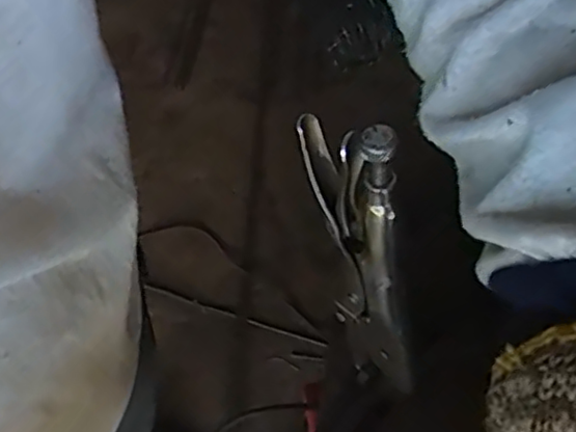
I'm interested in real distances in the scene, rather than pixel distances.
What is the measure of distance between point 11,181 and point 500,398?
0.16 meters

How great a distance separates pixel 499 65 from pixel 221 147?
135.8cm

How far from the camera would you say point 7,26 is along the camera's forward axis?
7.61 inches

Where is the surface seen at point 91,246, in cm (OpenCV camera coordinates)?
(-7.5, 1.2, 25.7)

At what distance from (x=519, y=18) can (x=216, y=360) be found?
1126 millimetres

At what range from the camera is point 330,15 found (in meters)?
1.53

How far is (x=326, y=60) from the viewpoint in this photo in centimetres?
152.5

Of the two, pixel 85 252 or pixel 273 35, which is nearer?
pixel 85 252

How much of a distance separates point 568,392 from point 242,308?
3.778 ft

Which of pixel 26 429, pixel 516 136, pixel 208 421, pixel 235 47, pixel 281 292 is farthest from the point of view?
pixel 235 47

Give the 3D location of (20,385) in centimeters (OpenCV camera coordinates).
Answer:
(-9.4, 6.0, 23.5)

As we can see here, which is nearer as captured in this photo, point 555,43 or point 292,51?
point 555,43

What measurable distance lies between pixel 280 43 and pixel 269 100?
0.15m

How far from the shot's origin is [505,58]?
0.17m

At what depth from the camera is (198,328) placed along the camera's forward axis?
125.4cm

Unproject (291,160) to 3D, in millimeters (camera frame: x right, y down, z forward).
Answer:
(6, -116, 1411)

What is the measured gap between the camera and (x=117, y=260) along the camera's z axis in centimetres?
27.4

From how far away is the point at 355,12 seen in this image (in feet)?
4.86

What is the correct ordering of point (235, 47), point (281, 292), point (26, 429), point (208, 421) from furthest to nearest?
point (235, 47) → point (281, 292) → point (208, 421) → point (26, 429)

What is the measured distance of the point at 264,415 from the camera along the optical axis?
121.3 centimetres

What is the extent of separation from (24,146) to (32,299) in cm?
5.6

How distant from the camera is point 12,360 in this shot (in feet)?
0.76

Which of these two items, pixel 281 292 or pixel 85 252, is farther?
pixel 281 292
